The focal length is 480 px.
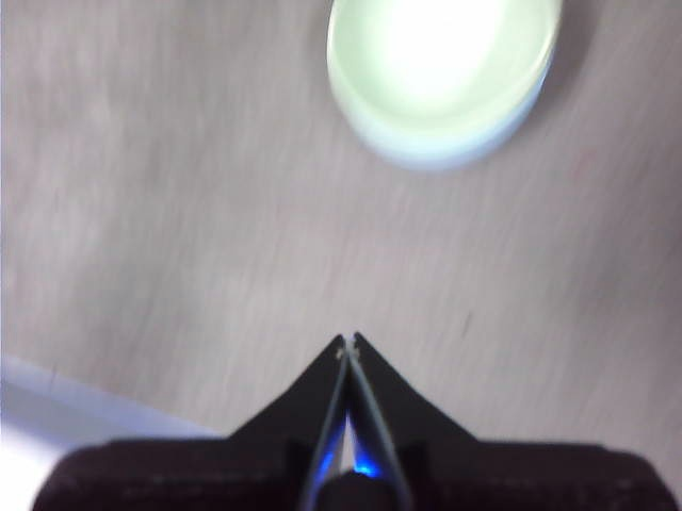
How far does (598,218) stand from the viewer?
327mm

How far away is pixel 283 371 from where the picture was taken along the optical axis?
1.195 feet

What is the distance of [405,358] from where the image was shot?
34.2 centimetres

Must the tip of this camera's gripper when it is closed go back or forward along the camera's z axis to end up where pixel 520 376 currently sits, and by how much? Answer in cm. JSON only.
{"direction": "forward", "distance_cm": 18.6}

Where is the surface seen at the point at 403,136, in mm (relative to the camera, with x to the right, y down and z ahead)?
(34, -74, 304)

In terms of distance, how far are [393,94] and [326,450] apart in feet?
1.00

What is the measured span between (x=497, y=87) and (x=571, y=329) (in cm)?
16.5

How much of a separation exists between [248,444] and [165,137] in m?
0.43

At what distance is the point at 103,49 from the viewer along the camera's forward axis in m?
0.48

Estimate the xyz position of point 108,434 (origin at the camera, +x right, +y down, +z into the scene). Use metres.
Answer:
(-0.196, 0.147, 0.392)

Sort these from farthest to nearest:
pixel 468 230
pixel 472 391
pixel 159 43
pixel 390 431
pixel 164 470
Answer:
pixel 159 43, pixel 468 230, pixel 472 391, pixel 390 431, pixel 164 470

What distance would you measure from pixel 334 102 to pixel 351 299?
16.7 cm

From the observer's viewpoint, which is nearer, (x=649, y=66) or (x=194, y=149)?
(x=649, y=66)

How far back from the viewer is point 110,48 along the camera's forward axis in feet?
1.58

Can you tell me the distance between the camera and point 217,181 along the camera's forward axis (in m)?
0.42

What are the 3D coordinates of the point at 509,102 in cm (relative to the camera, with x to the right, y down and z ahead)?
(9.3, -8.8, 28.1)

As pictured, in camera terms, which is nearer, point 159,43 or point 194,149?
point 194,149

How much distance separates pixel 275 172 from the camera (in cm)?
40.3

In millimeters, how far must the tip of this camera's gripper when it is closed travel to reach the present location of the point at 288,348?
243

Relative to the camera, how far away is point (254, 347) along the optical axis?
375mm

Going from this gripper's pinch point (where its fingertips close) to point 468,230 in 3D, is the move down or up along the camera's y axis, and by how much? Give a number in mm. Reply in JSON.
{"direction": "up", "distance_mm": 43}

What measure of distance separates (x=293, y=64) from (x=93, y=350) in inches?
11.86

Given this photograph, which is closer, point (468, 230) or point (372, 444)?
point (372, 444)

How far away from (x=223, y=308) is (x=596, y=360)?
27.3 centimetres

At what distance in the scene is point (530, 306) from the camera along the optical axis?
32.7 centimetres

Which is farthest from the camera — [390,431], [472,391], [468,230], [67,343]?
[67,343]

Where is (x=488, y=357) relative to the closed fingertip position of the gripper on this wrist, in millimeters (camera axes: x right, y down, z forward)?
(95, 44, 194)
